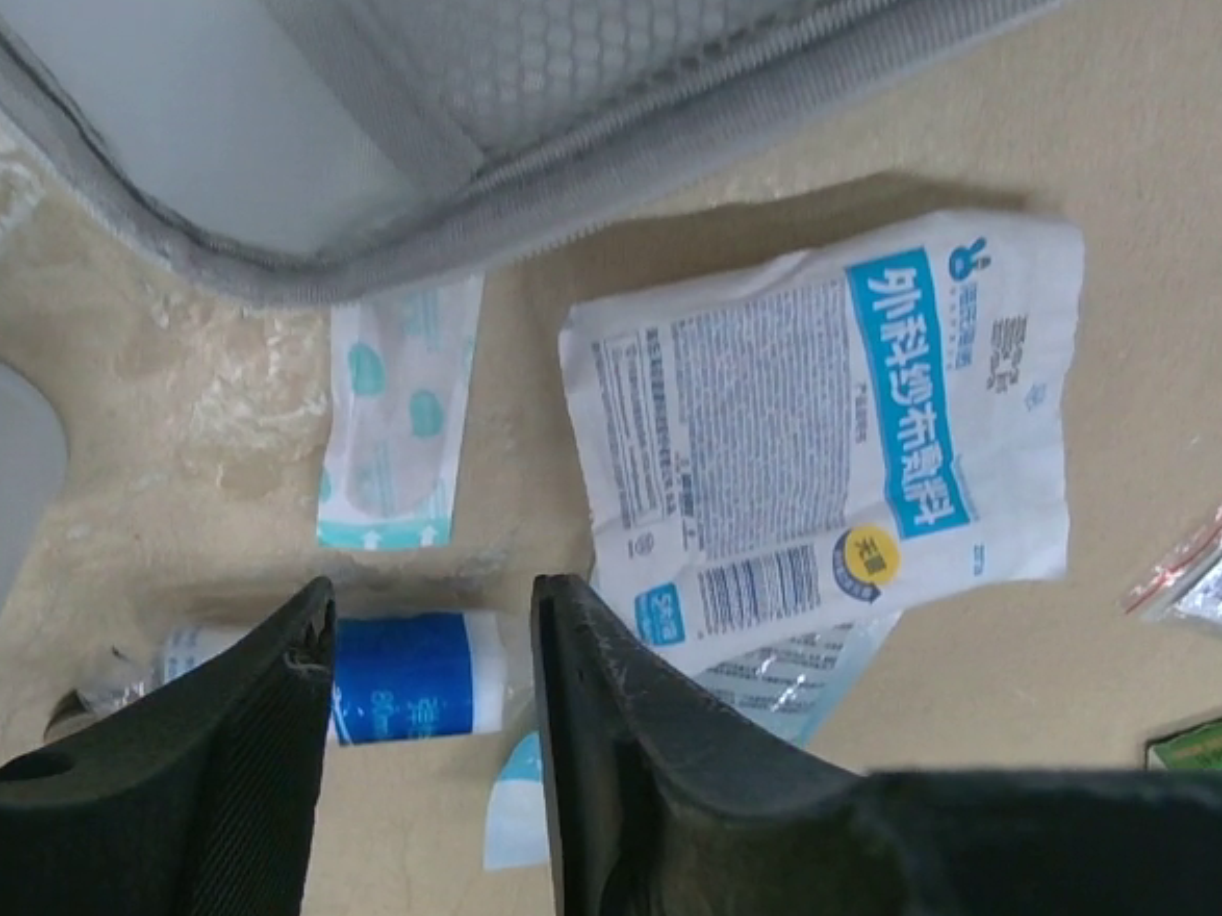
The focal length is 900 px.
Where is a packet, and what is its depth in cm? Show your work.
Location: (812, 398)
Edge pixels: (590, 501), (1062, 381)
Apparent size = √((1062 - 590)² + (501 - 381)²) = 487 px
Real size ≈ 10.9 cm
Distance from the camera = focal length × real size / apparent size = 900 × 10.9 / 487 = 20.1 cm
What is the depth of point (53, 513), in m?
0.206
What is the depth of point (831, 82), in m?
0.119
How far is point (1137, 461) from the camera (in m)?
0.236
